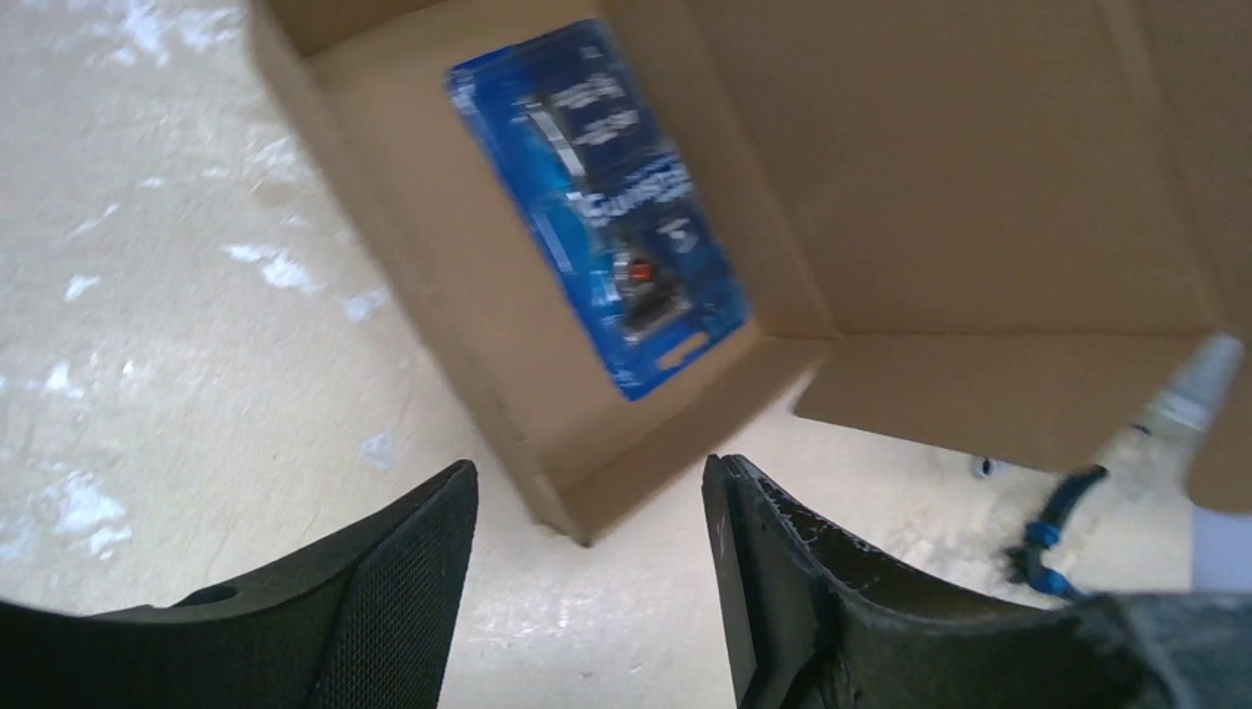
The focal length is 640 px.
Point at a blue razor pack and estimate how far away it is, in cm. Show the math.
Position in the image: (558, 117)
Endpoints: (518, 44), (697, 357)
Size in the image = √((697 − 518)² + (357 − 44)²) = 361 px
Physical size ≈ 19.6 cm
Distance = focal length × physical size / size in the image = 640 × 19.6 / 361 = 34.7 cm
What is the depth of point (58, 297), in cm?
25.0
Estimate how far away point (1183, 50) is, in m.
0.177
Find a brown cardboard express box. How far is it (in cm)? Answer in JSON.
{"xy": [972, 161], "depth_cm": 23.7}
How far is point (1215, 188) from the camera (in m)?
0.190
